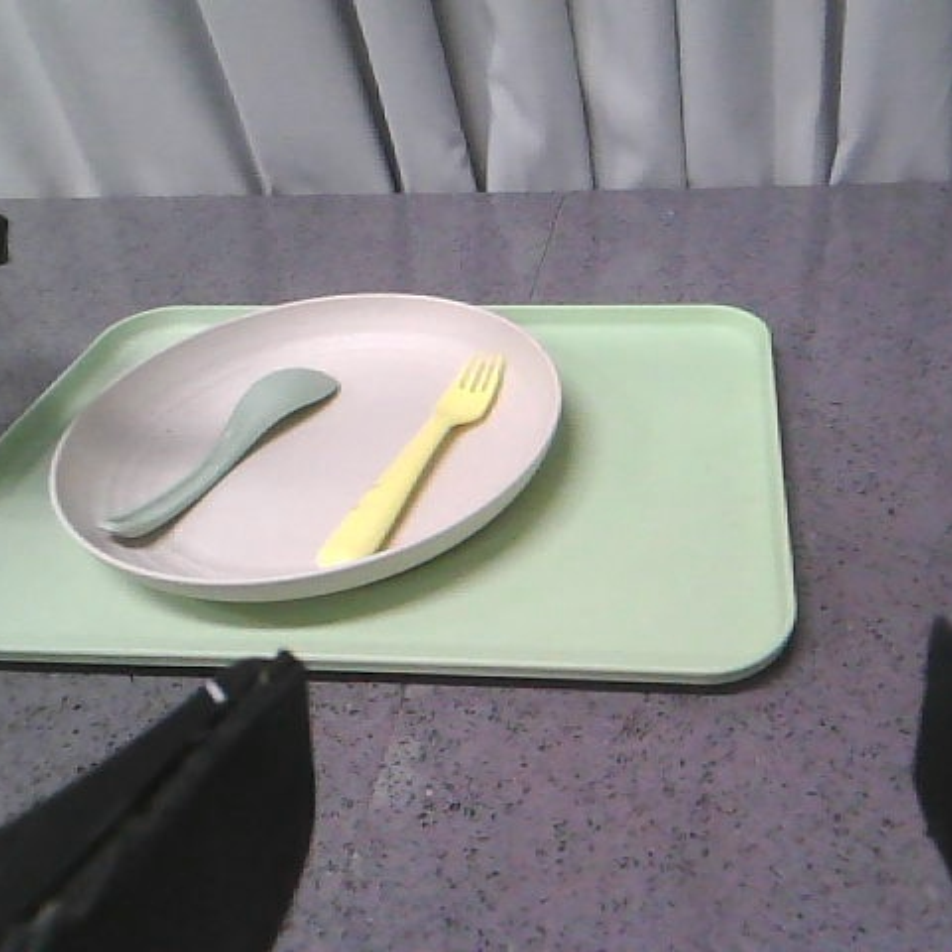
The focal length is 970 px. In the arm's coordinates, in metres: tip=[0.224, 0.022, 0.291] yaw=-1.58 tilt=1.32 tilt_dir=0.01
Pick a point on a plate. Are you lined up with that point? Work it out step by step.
Plate: pixel (393, 348)
Where the gripper would land if it went straight down: below the picture
Error right in the picture ≈ -0.125 m
Error up in the picture ≈ 0.384 m
Picture right, in the arm's axes = (cos(yaw), sin(yaw)) = (cos(-1.58), sin(-1.58)) = (-0.009, -1.000)
Picture up, in the arm's axes = (-sin(yaw), cos(yaw)) = (1.000, -0.009)
Move = error right × picture right + error up × picture up = -0.125 × (-0.009, -1.000) + 0.384 × (1.000, -0.009) = (0.385, 0.122) m
Goal = tip + move = (0.224, 0.022) + (0.385, 0.122) = (0.609, 0.144) m
Length of the move = √(0.385² + 0.122²) = 0.404 m
Lined up (within 0.02 m)? 0.404 ≥ 0.02, so no
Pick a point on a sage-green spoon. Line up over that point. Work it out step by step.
Sage-green spoon: pixel (284, 391)
Where the gripper would land if it went straight down: below the picture
Error right in the picture ≈ -0.170 m
Error up in the picture ≈ 0.334 m
Picture right, in the arm's axes = (cos(yaw), sin(yaw)) = (cos(-1.58), sin(-1.58)) = (-0.009, -1.000)
Picture up, in the arm's axes = (-sin(yaw), cos(yaw)) = (1.000, -0.009)
Move = error right × picture right + error up × picture up = -0.170 × (-0.009, -1.000) + 0.334 × (1.000, -0.009) = (0.336, 0.167) m
Goal = tip + move = (0.224, 0.022) + (0.336, 0.167) = (0.560, 0.189) m
Length of the move = √(0.336² + 0.167²) = 0.375 m
Lined up to begin with (within 0.02 m)? 0.375 ≥ 0.02, so no
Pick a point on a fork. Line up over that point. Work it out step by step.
Fork: pixel (465, 401)
Where the gripper would land if it went straight down: below the picture
Error right in the picture ≈ -0.082 m
Error up in the picture ≈ 0.332 m
Picture right, in the arm's axes = (cos(yaw), sin(yaw)) = (cos(-1.58), sin(-1.58)) = (-0.009, -1.000)
Picture up, in the arm's axes = (-sin(yaw), cos(yaw)) = (1.000, -0.009)
Move = error right × picture right + error up × picture up = -0.082 × (-0.009, -1.000) + 0.332 × (1.000, -0.009) = (0.333, 0.079) m
Goal = tip + move = (0.224, 0.022) + (0.333, 0.079) = (0.557, 0.101) m
Length of the move = √(0.333² + 0.079²) = 0.342 m
Lined up to begin with (within 0.02 m)? 0.342 ≥ 0.02, so no
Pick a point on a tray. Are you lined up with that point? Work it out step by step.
Tray: pixel (641, 564)
Where the gripper would land if it went straight down: below the picture
Error right in the picture ≈ 0.000 m
Error up in the picture ≈ 0.219 m
Picture right, in the arm's axes = (cos(yaw), sin(yaw)) = (cos(-1.58), sin(-1.58)) = (-0.009, -1.000)
Picture up, in the arm's axes = (-sin(yaw), cos(yaw)) = (1.000, -0.009)
Move = error right × picture right + error up × picture up = 0.000 × (-0.009, -1.000) + 0.219 × (1.000, -0.009) = (0.219, -0.002) m
Goal = tip + move = (0.224, 0.022) + (0.219, -0.002) = (0.443, 0.020) m
Length of the move = √(0.219² + (-0.002)²) = 0.219 m
Lined up (within 0.02 m)? 0.219 ≥ 0.02, so no
